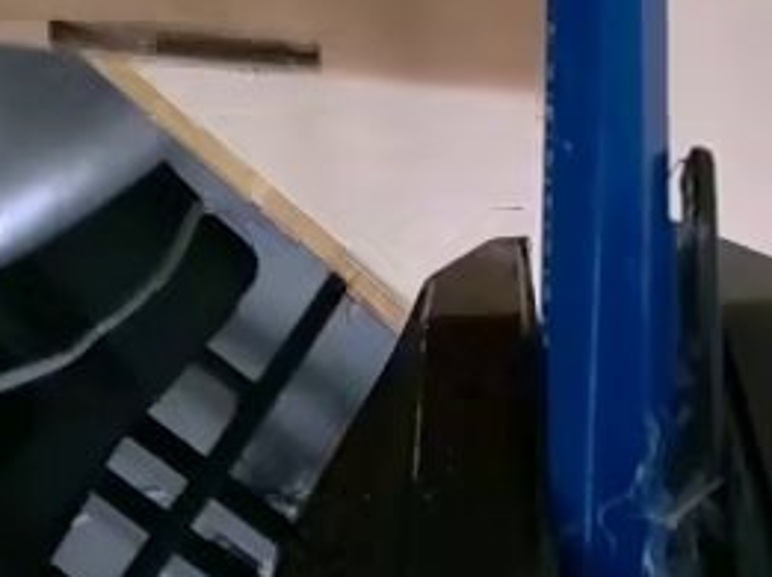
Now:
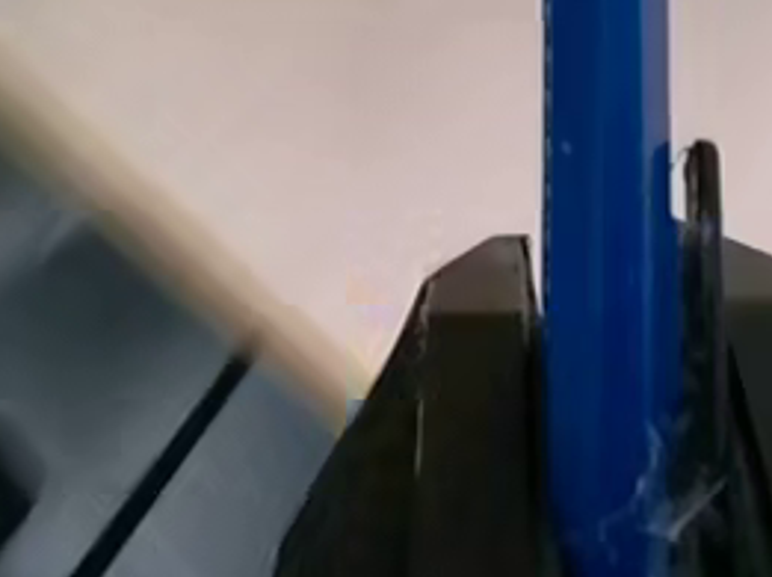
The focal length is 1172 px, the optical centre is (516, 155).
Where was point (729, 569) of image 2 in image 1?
on the gripper
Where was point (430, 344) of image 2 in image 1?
on the gripper
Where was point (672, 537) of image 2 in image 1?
on the gripper
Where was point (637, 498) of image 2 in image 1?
on the gripper
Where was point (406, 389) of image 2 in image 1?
on the gripper
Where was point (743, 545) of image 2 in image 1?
on the gripper
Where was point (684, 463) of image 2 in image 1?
on the gripper
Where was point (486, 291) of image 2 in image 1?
on the gripper
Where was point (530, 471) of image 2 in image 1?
on the gripper
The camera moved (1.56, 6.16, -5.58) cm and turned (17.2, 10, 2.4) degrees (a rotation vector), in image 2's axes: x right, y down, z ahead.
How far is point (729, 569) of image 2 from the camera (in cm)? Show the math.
Match in image 1: it moves with the camera, so can't triangulate
Depth ≈ 6.8 cm
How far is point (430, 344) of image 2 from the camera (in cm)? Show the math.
Match in image 1: it moves with the camera, so can't triangulate
Depth ≈ 7.6 cm
